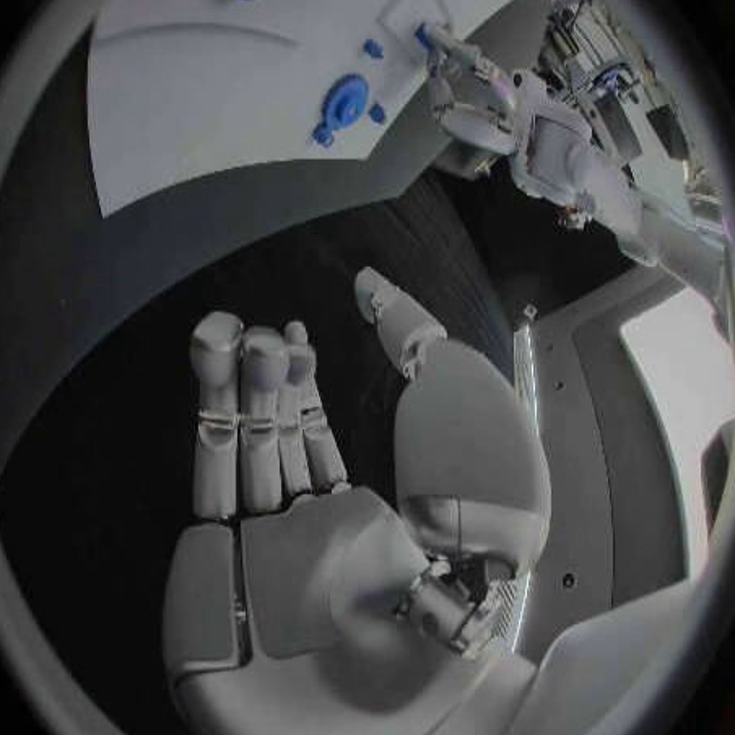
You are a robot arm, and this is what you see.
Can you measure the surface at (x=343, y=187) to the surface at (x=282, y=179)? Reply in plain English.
Going straight from the surface at (x=343, y=187) to the surface at (x=282, y=179) covers 19.8 cm.

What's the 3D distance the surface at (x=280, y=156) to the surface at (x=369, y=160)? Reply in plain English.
A string stretched from the surface at (x=280, y=156) to the surface at (x=369, y=160) would measure 23.7 cm.

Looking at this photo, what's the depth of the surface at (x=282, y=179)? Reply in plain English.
The surface at (x=282, y=179) has a depth from the camera of 23.4 cm.

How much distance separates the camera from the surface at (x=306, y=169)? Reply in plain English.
Measured from the camera, the surface at (x=306, y=169) is 25.6 cm away.

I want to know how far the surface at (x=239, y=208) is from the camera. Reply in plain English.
The z-distance from the camera to the surface at (x=239, y=208) is 21.5 cm.

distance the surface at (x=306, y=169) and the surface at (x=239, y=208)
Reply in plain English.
The surface at (x=239, y=208) lies at a distance from the surface at (x=306, y=169) of about 10.7 cm.

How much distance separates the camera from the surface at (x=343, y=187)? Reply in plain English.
The estimated depth of the surface at (x=343, y=187) from the camera is 39.3 cm.

